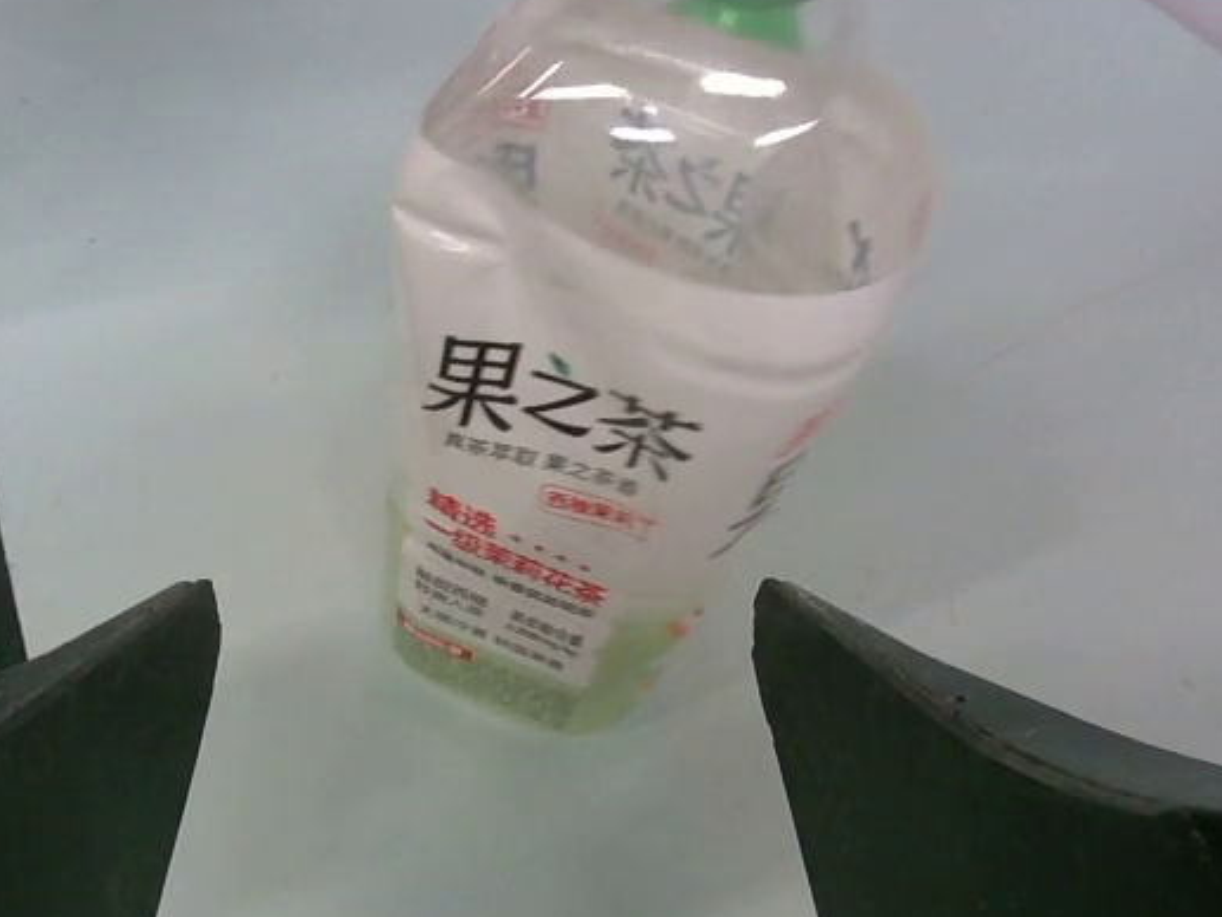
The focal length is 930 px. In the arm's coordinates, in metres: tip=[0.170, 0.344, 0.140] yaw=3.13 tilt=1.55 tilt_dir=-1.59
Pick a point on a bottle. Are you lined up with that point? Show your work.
Bottle: pixel (563, 492)
Going straight down, the gripper lands at: (439, 846)
Offset right in the picture ≈ 0.017 m
Offset up in the picture ≈ 0.030 m
Picture right, in the arm's axes = (cos(yaw), sin(yaw)) = (cos(3.13), sin(3.13)) = (-1.000, 0.012)
Picture up, in the arm's axes = (-sin(yaw), cos(yaw)) = (-0.012, -1.000)
Move = offset right * picture right + offset up * picture up = 0.017 * (-1.000, 0.012) + 0.030 * (-0.012, -1.000) = (-0.017, -0.030) m
New position = tip + move = (0.170, 0.344) + (-0.017, -0.030) = (0.153, 0.314) m
Length of the move = sqrt((-0.017)^2 + (-0.030)^2) = 0.034 m
Lined up (within 0.02 m)? 0.034 >= 0.02, so no
